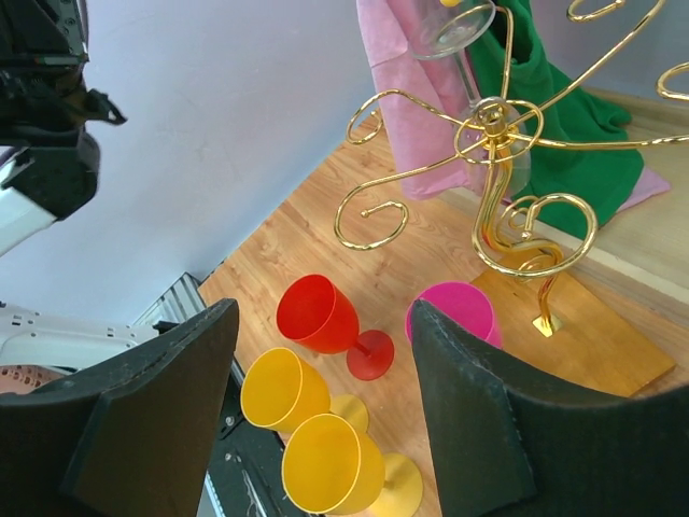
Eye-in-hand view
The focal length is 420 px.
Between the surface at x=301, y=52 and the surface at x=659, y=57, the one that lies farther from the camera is the surface at x=301, y=52.
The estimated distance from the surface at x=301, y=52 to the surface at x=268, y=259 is 16.4 in.
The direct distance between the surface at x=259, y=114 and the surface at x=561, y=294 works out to 25.4 in.
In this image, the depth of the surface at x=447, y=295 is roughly 16.5 in.
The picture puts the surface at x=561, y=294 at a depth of 19.4 in.
